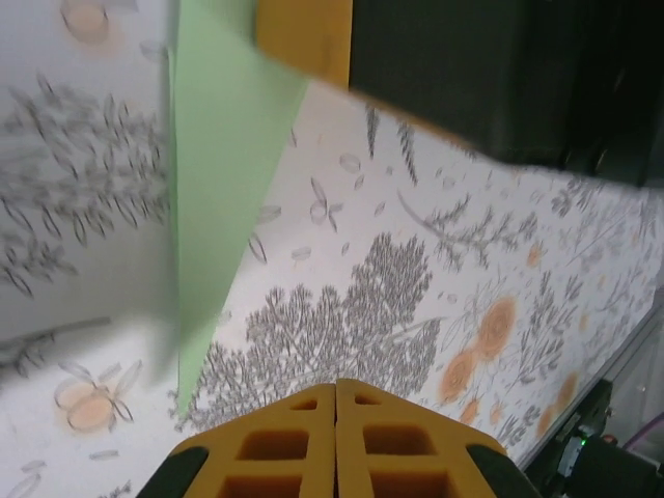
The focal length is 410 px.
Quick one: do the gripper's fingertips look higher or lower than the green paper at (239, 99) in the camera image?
lower
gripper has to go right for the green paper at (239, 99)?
no
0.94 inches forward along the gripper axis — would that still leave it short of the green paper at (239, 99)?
yes
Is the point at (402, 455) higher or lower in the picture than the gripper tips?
lower
